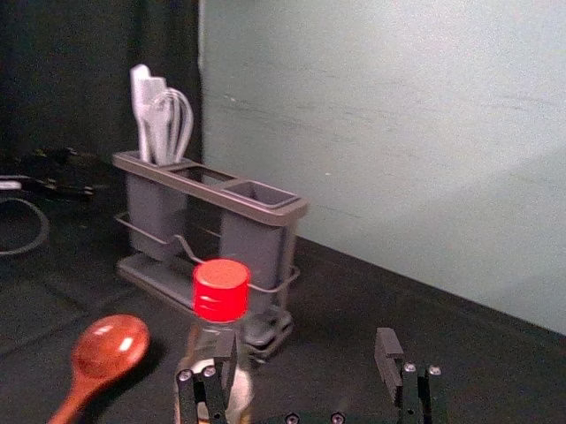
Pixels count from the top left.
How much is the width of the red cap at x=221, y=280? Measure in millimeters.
27 millimetres

